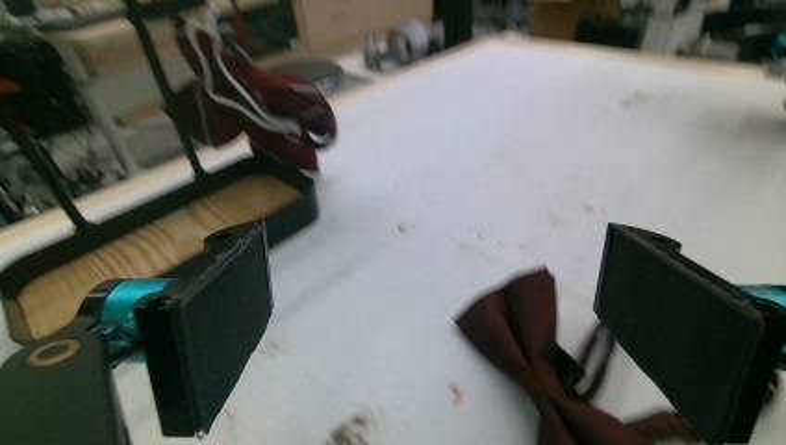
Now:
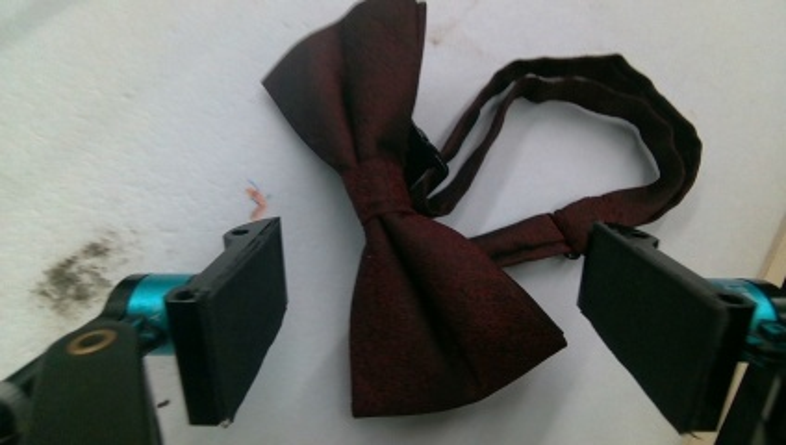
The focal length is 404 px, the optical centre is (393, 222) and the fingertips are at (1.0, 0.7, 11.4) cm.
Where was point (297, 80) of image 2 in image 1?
[479, 318]
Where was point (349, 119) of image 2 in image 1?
[517, 339]
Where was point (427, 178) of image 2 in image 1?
[570, 376]
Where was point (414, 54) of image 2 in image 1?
[552, 300]
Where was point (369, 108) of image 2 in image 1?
[530, 331]
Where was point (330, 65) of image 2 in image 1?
[502, 310]
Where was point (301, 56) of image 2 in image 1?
[482, 305]
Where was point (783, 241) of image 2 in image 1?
out of view
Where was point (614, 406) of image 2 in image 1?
out of view
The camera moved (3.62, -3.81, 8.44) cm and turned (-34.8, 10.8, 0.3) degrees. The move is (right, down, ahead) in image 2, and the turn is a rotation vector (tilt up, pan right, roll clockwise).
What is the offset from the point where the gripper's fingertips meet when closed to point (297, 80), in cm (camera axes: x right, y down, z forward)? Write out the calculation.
In image 1: (479, 318)
Lens distortion: small
Corrected for the turn = (479, 318) rotated by (34.8, -10.8, -0.3) degrees = (401, 63)
Shift in x = 401 - 297 = 104 px
Pixels from centre = 401 - 393 = 8 px
Depth = (focal length * move right - pixels from centre * move ahead) / shift = (404 * 3.62 - 8 * 8.44) / 104 = (1462.48 - 67.52) / 104 = 1394.96 / 104 = 13.4 cm
Right of the camera = (x - centre x) * depth / focal length = (297 - 393) * 13.4 / 404 = -3.2 cm
Down from the camera = (y - centre y) * depth / focal length = (80 - 222) * 13.4 / 404 = -4.7 cm
From the fingertips = (right, down, depth) - fingertips = (-3.2, -4.7, 13.4) - (1.0, 0.7, 11.4) = (-4.2, -5.4, 2.0) cm
Between the fingers? no
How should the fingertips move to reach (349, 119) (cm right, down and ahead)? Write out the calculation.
In image 1: (517, 339)
Lens distortion: small
Corrected for the turn = (517, 339) rotated by (34.8, -10.8, -0.3) degrees = (436, 85)
Shift in x = 436 - 349 = 87 px
Pixels from centre = 436 - 393 = 43 px
Depth = (focal length * move right - pixels from centre * move ahead) / shift = (404 * 3.62 - 43 * 8.44) / 87 = (1462.48 - 362.92) / 87 = 1099.56 / 87 = 12.6 cm
Right of the camera = (x - centre x) * depth / focal length = (349 - 393) * 12.6 / 404 = -1.4 cm
Down from the camera = (y - centre y) * depth / focal length = (119 - 222) * 12.6 / 404 = -3.2 cm
From the fingertips = (right, down, depth) - fingertips = (-1.4, -3.2, 12.6) - (1.0, 0.7, 11.4) = (-2.4, -3.9, 1.2) cm
Between the fingers? no
